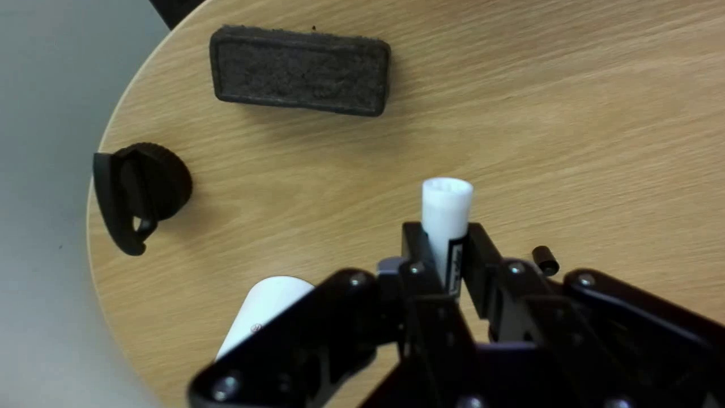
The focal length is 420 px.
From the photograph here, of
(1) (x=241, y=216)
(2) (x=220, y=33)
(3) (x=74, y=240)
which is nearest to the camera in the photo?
(2) (x=220, y=33)

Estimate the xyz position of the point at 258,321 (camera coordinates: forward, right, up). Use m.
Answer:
(0.354, -0.091, -0.099)

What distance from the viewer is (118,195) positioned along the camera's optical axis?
1.051 feet

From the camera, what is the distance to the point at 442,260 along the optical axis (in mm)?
155

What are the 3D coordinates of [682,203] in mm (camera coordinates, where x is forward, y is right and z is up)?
(341, 260, 2)

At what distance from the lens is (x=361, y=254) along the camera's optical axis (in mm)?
393

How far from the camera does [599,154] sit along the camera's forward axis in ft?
1.07

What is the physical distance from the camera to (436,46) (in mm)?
298

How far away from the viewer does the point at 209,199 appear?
1.240ft

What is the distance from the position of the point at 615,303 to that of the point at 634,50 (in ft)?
0.83

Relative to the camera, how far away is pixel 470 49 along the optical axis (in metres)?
0.30

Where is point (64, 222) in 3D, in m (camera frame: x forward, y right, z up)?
(0.545, -0.395, -0.022)

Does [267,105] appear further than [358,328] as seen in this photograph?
Yes

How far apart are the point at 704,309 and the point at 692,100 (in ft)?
0.70

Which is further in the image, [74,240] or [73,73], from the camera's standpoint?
[73,73]

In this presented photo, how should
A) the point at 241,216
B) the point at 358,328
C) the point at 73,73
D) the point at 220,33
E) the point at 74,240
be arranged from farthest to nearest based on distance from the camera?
the point at 73,73, the point at 74,240, the point at 241,216, the point at 220,33, the point at 358,328

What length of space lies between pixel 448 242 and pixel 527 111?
20.5cm

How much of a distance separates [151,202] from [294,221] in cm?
12.0

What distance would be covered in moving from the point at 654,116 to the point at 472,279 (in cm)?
25.4

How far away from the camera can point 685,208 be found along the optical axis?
1.127ft

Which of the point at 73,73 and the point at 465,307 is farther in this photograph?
the point at 73,73

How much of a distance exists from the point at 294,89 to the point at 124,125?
0.528 feet

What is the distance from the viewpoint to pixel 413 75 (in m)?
0.31
